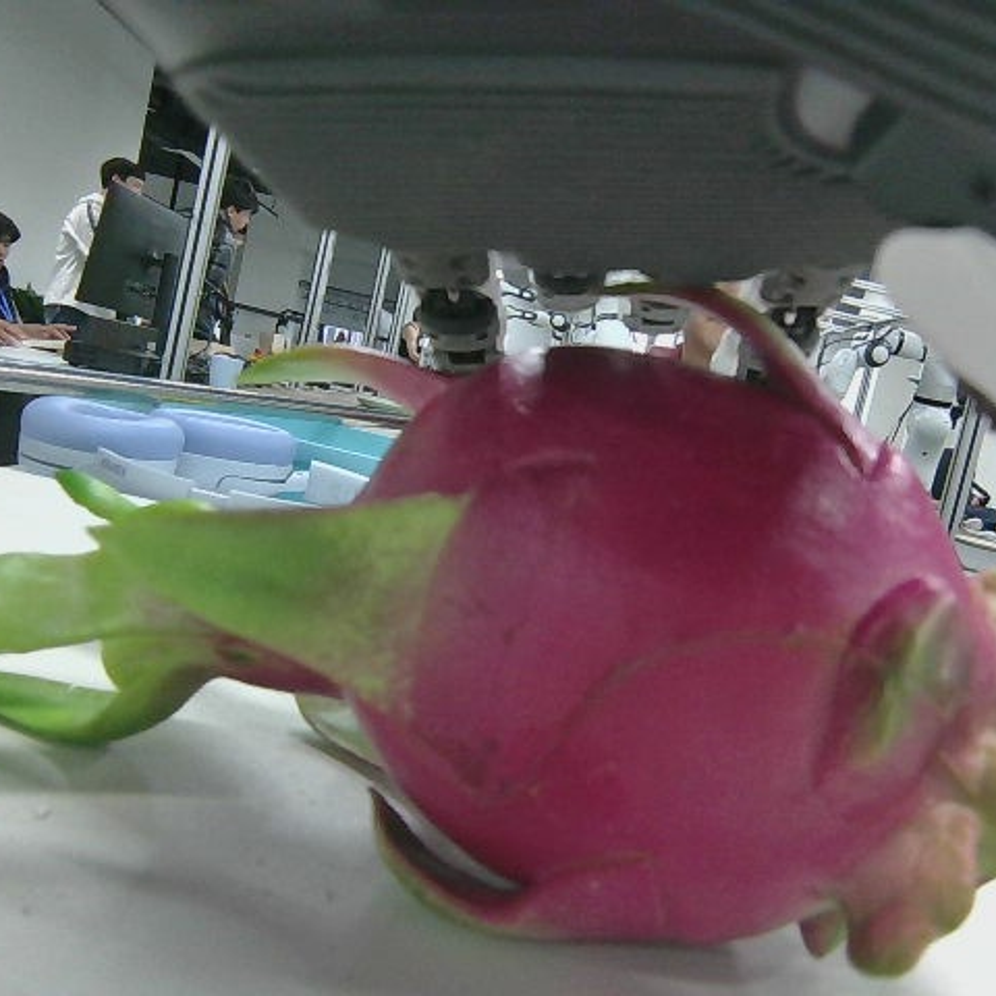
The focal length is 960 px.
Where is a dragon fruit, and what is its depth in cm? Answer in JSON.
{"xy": [650, 627], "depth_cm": 13.2}
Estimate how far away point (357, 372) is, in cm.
18.8
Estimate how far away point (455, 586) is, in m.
0.139
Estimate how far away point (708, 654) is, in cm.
13.1
